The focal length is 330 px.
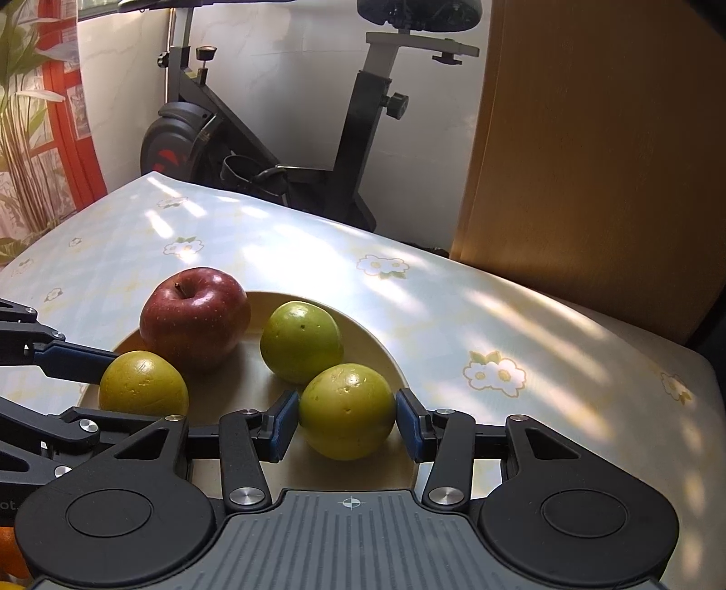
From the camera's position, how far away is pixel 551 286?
306mm

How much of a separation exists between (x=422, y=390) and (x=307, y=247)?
180 mm

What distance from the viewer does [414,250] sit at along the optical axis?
326 mm

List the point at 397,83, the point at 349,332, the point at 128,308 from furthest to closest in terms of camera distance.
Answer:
the point at 397,83, the point at 128,308, the point at 349,332

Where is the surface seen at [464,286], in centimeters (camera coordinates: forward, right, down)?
(28.3, 10.1, -2.7)

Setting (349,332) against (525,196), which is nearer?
(349,332)

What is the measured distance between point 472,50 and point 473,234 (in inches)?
15.17

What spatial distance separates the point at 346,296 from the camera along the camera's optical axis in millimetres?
268

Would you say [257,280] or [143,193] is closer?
[257,280]

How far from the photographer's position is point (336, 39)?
0.713 meters

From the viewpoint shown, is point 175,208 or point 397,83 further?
point 397,83

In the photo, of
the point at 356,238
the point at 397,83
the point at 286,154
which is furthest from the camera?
the point at 286,154

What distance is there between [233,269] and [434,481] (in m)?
0.268

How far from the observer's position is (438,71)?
672 millimetres

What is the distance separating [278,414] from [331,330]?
80mm

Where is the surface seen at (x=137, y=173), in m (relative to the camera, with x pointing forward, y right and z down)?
(1.031, -0.801, -0.549)

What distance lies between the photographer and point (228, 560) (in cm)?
4.0

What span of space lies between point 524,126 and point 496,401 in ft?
0.734

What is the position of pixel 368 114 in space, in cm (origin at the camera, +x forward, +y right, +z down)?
(57.4, 4.0, -39.3)

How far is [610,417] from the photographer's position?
0.182 m

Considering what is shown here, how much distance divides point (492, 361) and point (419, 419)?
0.143 metres

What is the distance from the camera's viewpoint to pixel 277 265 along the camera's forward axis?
11.64 inches

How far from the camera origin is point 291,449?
17.1cm
